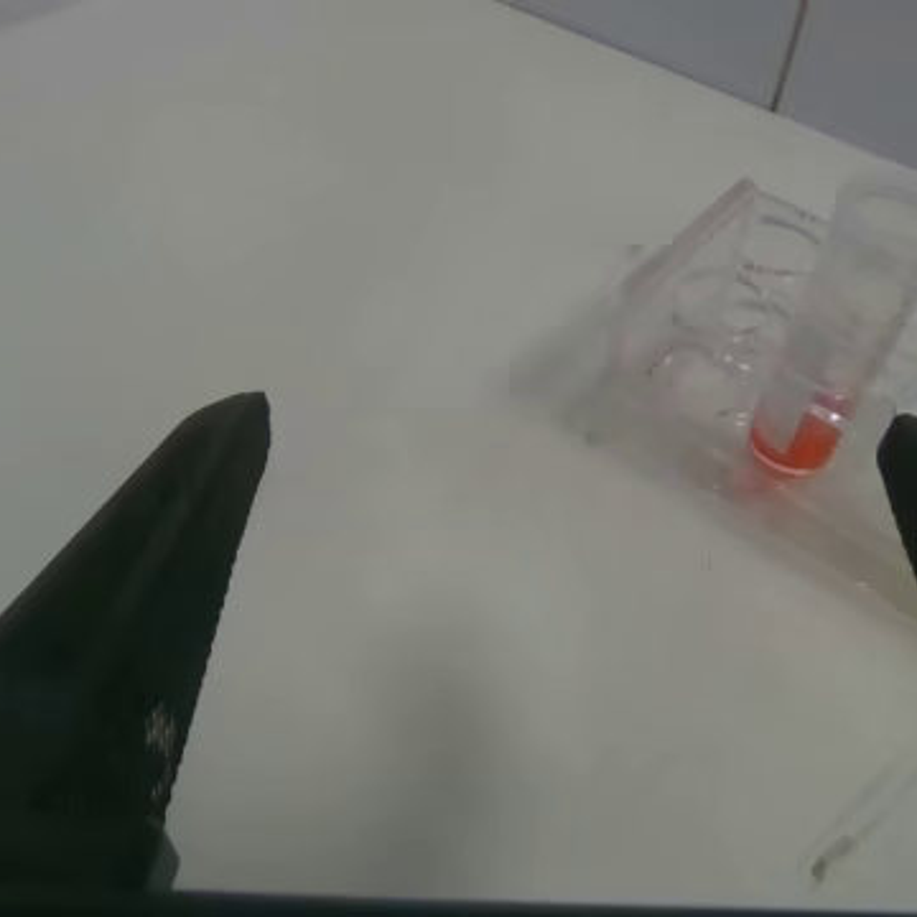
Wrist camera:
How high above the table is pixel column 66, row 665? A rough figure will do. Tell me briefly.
Pixel column 66, row 665 is 17 centimeters above the table.
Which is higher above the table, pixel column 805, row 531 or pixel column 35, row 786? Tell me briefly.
Of pixel column 805, row 531 and pixel column 35, row 786, pixel column 35, row 786 is higher.
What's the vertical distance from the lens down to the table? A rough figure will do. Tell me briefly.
The camera is 25 centimeters above the table.
